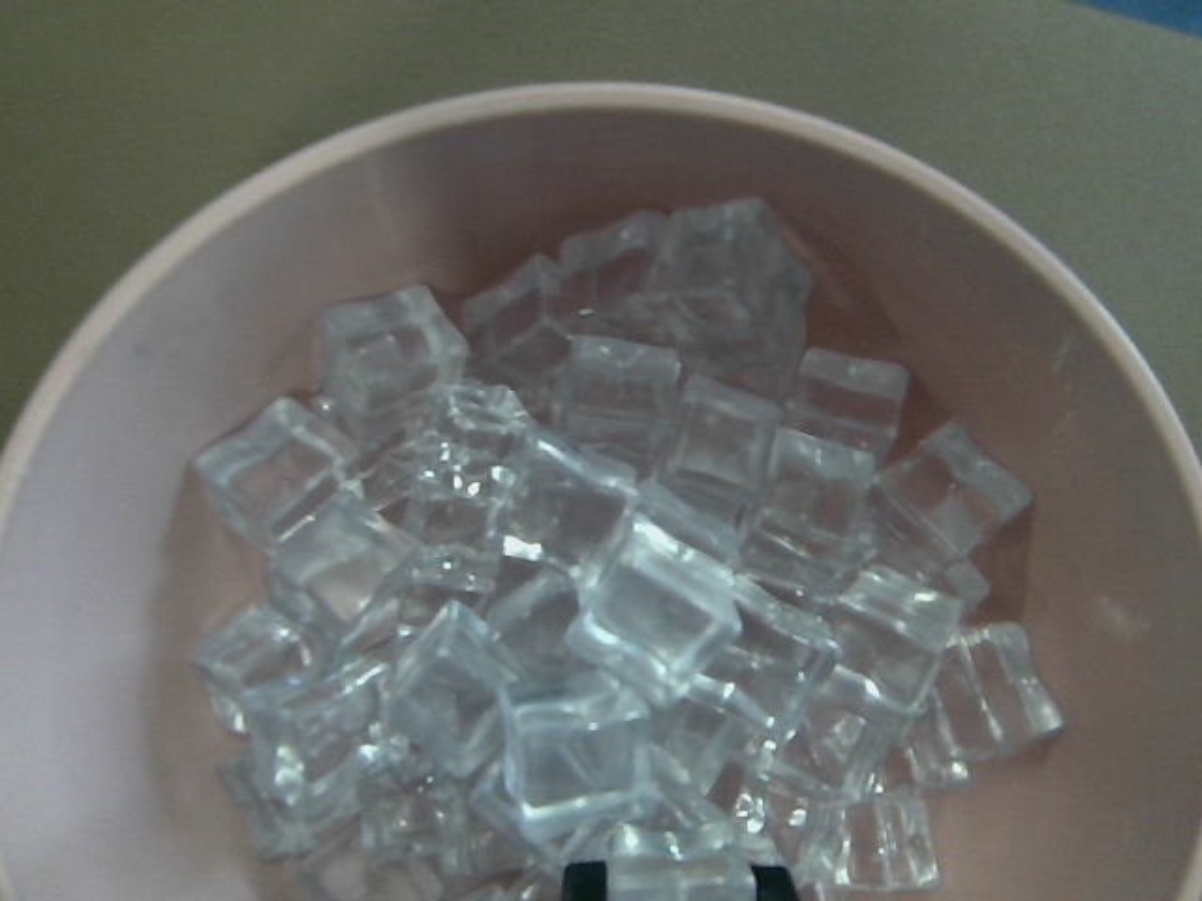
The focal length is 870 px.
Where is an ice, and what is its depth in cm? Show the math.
Position in the image: (269, 477)
Opposite edges: (218, 514), (337, 428)
Span in pixels = √((337 − 218)² + (514 − 428)²) = 147 px
Real span ≈ 2.9 cm
Distance from the camera = focal length × real span / span in pixels = 870 × 2.9 / 147 = 17.2 cm
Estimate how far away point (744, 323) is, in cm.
16.7
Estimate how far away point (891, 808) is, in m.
0.187
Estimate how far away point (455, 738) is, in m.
0.172
